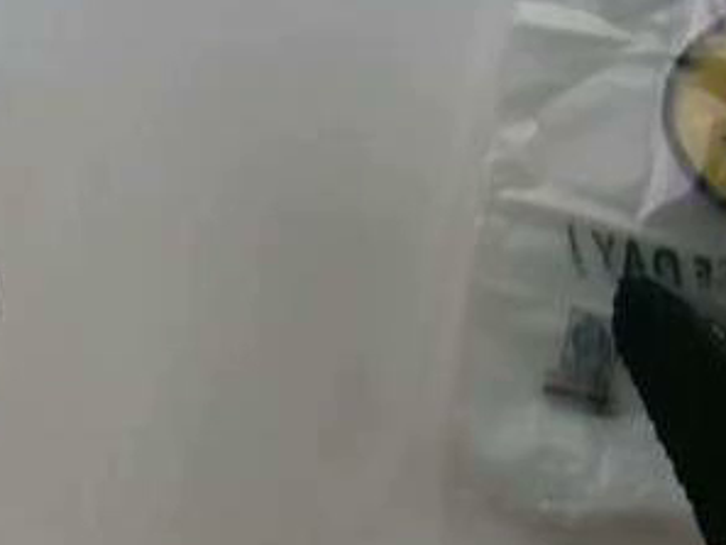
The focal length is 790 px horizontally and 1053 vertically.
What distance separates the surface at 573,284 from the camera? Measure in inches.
It's about 20.6 in away.
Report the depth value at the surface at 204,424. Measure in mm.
Looks like 551 mm.
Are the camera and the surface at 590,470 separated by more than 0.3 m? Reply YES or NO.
YES
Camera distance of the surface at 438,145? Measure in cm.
The surface at 438,145 sits about 51.9 cm away.
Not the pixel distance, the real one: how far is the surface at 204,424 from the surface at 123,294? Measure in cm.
Looks like 9.0 cm.
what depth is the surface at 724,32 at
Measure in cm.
Looks like 49.1 cm.
